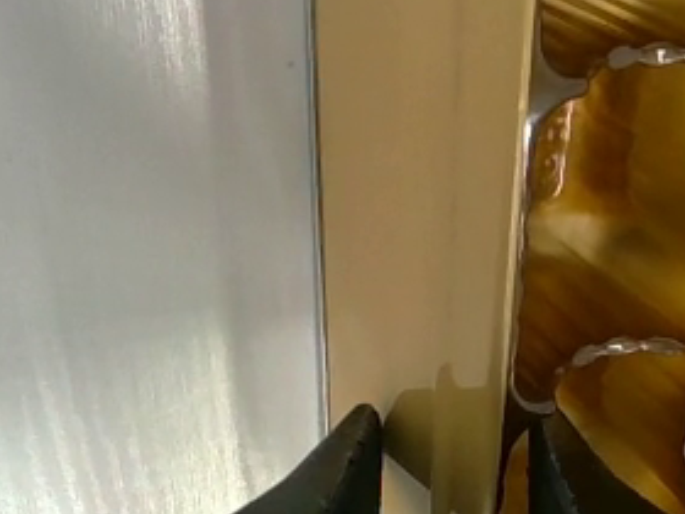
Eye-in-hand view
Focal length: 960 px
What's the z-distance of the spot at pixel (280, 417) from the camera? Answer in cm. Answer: 16.9 cm
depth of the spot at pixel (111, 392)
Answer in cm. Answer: 15.4 cm
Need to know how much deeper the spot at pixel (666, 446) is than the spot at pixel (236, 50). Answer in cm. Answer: 2.3 cm
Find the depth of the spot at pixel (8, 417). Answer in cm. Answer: 14.9 cm
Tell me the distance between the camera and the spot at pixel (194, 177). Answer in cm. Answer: 14.4 cm
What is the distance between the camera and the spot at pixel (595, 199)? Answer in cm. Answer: 16.0 cm
